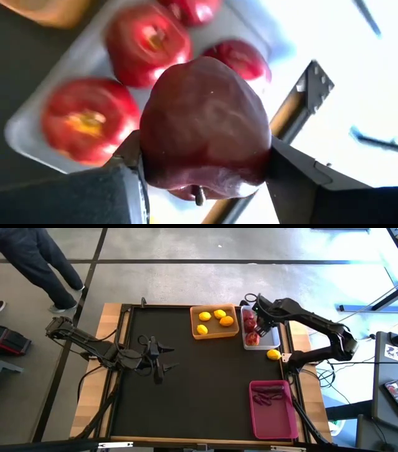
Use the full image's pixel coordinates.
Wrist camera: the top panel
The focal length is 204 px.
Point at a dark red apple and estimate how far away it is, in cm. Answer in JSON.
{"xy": [205, 127], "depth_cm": 7.7}
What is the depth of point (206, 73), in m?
0.085
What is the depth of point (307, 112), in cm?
30.2
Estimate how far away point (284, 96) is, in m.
0.276
